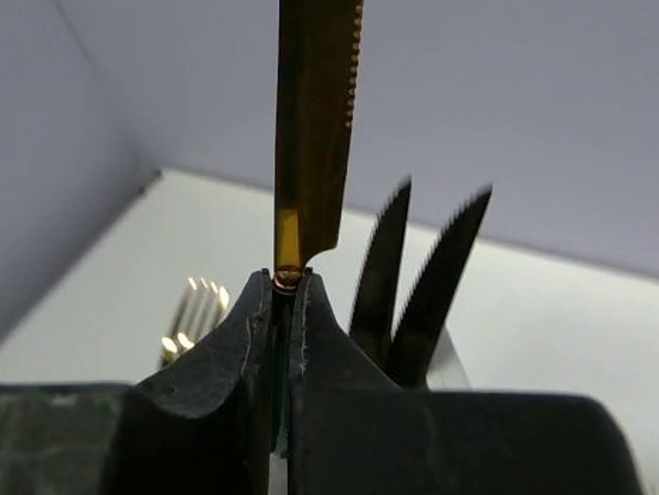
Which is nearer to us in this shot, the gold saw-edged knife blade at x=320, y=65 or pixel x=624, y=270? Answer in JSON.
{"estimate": "gold saw-edged knife blade at x=320, y=65"}
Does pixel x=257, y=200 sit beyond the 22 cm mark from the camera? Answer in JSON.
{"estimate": true}
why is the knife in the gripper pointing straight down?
it isn't, the knife's blade is pointing up.
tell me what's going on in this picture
a dark gripper is holding a shiny gold-brown knife with its blade pointing up, with two dark serrated blades and a fork behind it on a white surface near a pale wall.
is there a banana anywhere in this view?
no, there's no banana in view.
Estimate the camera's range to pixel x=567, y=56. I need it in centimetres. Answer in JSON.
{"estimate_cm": 30.0}
